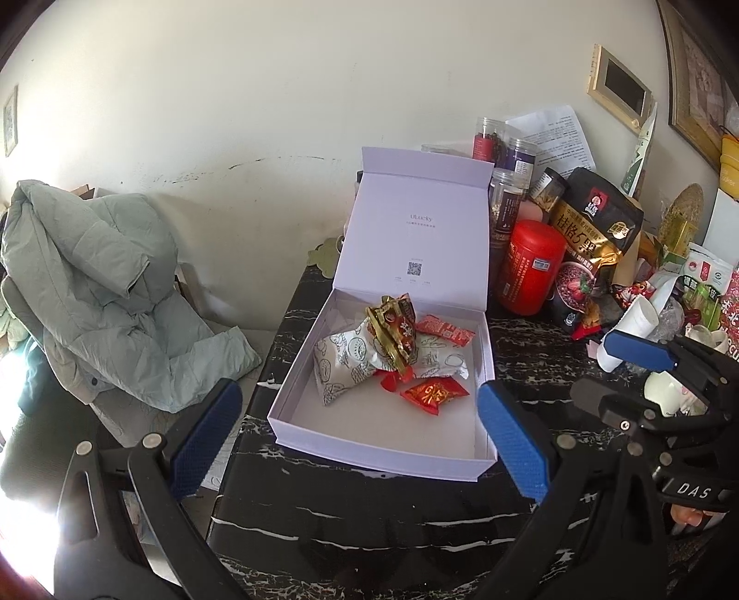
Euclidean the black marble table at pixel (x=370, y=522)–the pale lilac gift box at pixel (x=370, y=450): 8.2 centimetres
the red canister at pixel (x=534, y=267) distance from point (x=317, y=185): 46.9 centimetres
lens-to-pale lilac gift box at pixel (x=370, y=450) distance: 23.0 centimetres
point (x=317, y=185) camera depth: 59.0 centimetres
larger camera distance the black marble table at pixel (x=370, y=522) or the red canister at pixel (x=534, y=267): The red canister
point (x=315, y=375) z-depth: 33.3 centimetres
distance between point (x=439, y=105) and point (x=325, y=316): 46.0 centimetres
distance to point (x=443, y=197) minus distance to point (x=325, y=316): 5.8 centimetres
